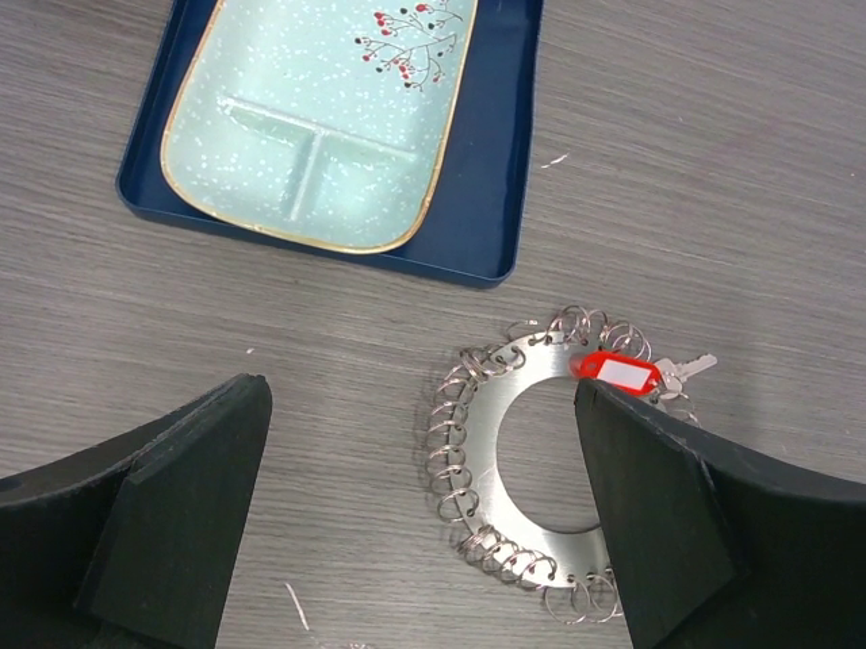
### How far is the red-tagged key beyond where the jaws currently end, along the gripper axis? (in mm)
Approximately 89 mm.

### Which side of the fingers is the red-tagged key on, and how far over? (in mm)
Right: 120 mm.

